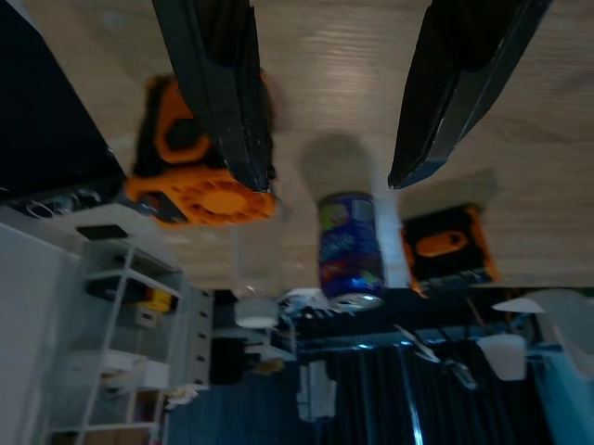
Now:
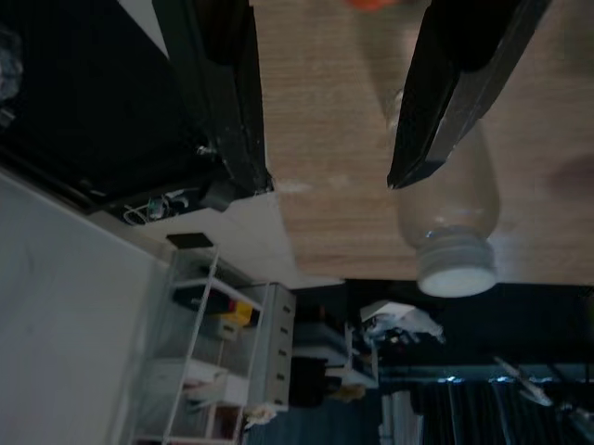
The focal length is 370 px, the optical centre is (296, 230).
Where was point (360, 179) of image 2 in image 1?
[221, 234]
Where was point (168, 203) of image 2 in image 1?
[77, 197]
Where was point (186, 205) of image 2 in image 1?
[97, 199]
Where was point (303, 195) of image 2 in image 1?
[182, 241]
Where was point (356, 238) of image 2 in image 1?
[230, 265]
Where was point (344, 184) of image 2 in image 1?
[210, 236]
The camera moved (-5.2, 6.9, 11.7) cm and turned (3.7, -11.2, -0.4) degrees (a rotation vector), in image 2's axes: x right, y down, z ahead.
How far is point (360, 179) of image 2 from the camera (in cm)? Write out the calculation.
Match in image 1: (221, 234)
Lens distortion: small
With the camera's turn undone = (221, 234) rotated by (-3.7, 11.2, 0.4) degrees = (294, 257)
Shift in y = 257 − 179 = 78 px
Pixels from centre = 257 − 230 = 27 px
Depth = (focal length × move down − pixels from centre × move ahead) ÷ shift = (370 × 6.9 − 27 × 11.7) ÷ 78 = (2553 − 315.9) ÷ 78 = 2237.1 ÷ 78 = 28.7 cm
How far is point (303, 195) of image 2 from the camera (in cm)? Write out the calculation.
Match in image 1: (182, 241)
Lens distortion: small
With the camera's turn undone = (182, 241) rotated by (-3.7, 11.2, 0.4) degrees = (257, 264)
Shift in y = 264 − 195 = 69 px
Pixels from centre = 264 − 230 = 34 px
Depth = (focal length × move down − pixels from centre × move ahead) ÷ shift = (370 × 6.9 − 34 × 11.7) ÷ 69 = (2553 − 397.8) ÷ 69 = 2155.2 ÷ 69 = 31.2 cm
